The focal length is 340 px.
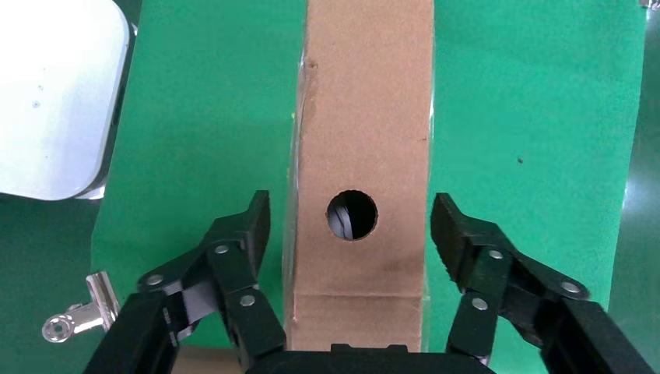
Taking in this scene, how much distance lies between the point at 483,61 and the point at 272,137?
318 millimetres

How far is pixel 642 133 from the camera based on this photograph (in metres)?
0.50

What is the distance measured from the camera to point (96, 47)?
462mm

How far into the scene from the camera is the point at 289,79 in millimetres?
465

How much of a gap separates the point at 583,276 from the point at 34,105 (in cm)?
80.5

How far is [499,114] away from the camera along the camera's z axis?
1.581ft

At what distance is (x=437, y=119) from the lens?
47.8 centimetres

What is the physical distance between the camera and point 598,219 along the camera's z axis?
486mm

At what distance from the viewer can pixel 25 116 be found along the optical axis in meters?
0.46

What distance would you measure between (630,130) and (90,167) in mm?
768

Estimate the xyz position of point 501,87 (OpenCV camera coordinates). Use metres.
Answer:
(0.242, -0.147, 0.483)

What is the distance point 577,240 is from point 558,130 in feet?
0.53

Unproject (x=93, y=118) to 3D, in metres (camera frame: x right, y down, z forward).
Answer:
(-0.328, -0.100, 0.461)

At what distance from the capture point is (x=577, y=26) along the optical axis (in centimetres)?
48.9

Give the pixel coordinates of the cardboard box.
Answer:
(362,116)
